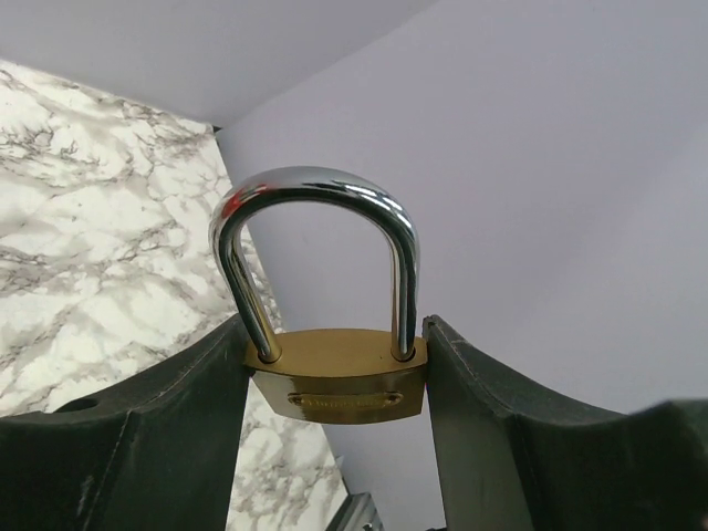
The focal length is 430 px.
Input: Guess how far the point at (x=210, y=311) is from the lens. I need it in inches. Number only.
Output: 24.4
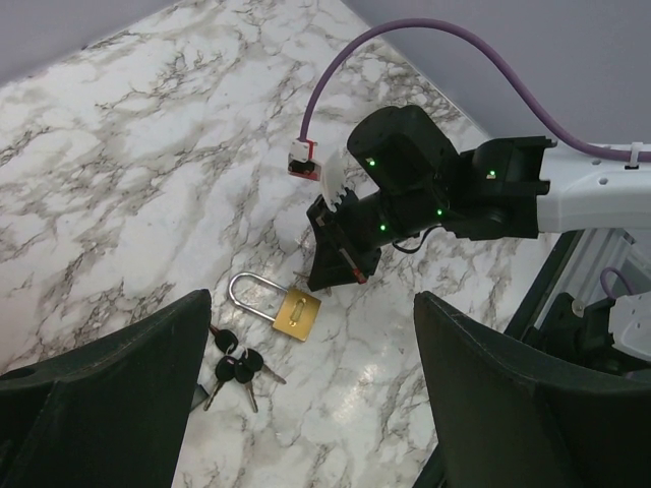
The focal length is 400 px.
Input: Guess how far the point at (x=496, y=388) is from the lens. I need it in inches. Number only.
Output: 3.0
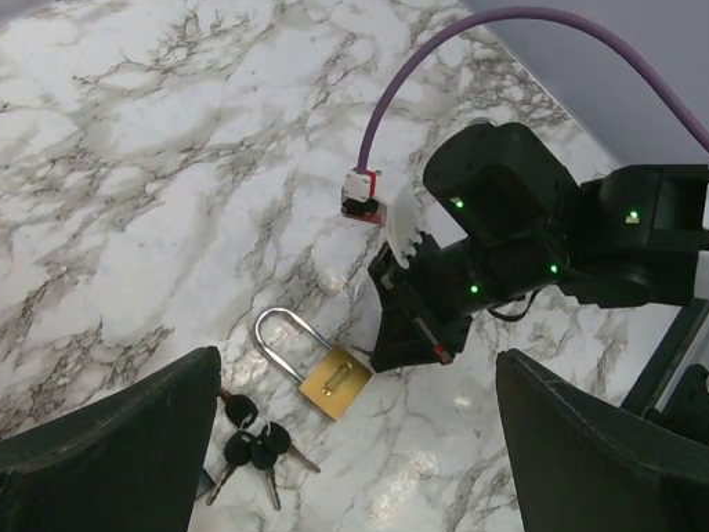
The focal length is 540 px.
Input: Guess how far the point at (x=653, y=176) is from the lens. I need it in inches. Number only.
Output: 12.3
